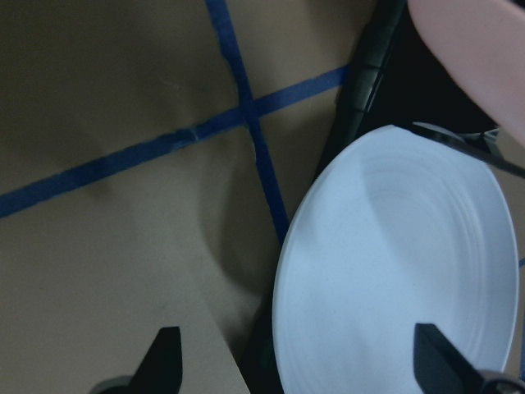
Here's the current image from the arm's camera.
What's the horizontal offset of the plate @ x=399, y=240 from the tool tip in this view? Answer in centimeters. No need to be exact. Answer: Right 8cm
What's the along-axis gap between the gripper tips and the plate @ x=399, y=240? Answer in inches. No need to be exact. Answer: About 4in
